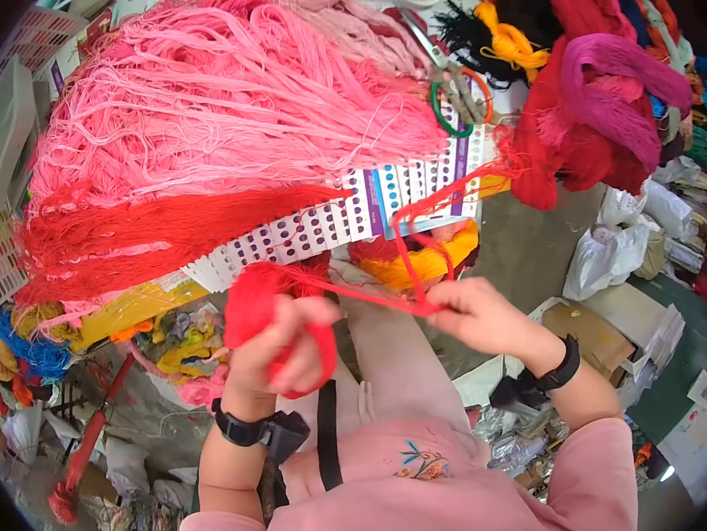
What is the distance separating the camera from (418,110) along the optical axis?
1.003 ft

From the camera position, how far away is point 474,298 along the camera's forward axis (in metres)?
0.213

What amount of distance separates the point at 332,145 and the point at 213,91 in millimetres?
155

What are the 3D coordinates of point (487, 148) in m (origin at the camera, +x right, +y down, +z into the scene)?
(0.216, -0.189, 0.375)

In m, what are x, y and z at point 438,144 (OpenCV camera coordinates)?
(0.118, -0.169, 0.341)

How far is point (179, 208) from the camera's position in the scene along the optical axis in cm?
27.3

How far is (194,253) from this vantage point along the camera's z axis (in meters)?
0.334

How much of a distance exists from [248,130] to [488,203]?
1080 mm

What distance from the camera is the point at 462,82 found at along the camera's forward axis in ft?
1.016

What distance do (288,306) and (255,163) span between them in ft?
0.623

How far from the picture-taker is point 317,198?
13.52 inches

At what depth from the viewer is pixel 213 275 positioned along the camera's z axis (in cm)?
36.2

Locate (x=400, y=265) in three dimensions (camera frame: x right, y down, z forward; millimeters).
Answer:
(130, 1, 755)

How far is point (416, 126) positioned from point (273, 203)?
8.24 inches

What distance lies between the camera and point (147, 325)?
0.659 meters

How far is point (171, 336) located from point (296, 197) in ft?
3.104

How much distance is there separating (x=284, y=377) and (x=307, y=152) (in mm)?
242

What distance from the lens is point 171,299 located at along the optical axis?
0.370m
